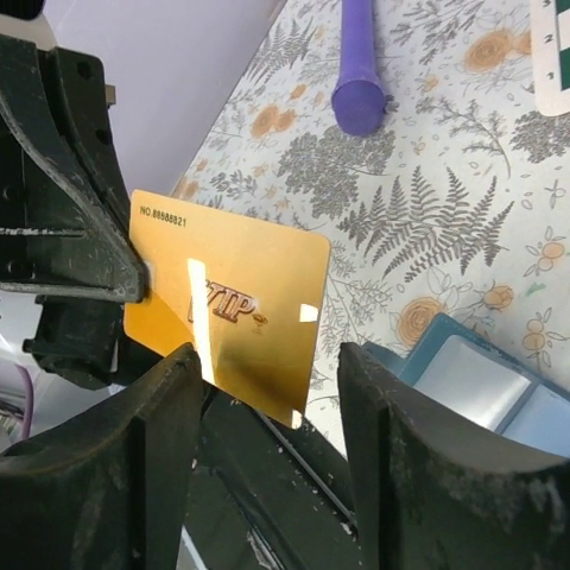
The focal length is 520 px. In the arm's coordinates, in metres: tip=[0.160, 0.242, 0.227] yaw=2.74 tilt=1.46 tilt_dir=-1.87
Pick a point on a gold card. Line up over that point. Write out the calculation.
Gold card: pixel (236, 261)
Going straight down, the gripper lands at: (269, 354)
Offset right in the image ≈ 0.004 m
Offset up in the image ≈ 0.020 m
Image right, in the arm's axes = (cos(yaw), sin(yaw)) = (cos(2.74), sin(2.74)) = (-0.920, 0.391)
Image up, in the arm's axes = (-sin(yaw), cos(yaw)) = (-0.391, -0.920)
Move = offset right · image right + offset up · image up = 0.004 · (-0.920, 0.391) + 0.020 · (-0.391, -0.920) = (-0.011, -0.017) m
Goal = tip + move = (0.160, 0.242) + (-0.011, -0.017) = (0.149, 0.225) m
Length of the move = √((-0.011)² + (-0.017)²) = 0.02025 m
Lined up already (within 0.02 m)? 0.02025 ≥ 0.02, so no
